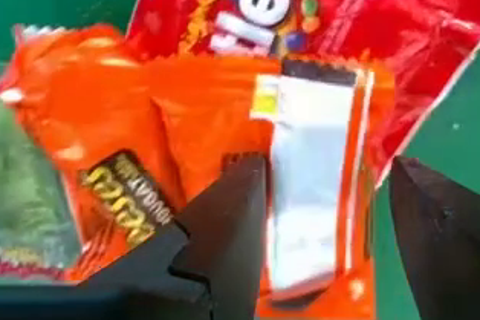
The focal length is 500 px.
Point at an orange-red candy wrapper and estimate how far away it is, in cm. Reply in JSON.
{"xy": [74, 86], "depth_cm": 10.8}
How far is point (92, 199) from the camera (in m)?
0.114
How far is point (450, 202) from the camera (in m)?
0.082
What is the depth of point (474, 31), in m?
0.109
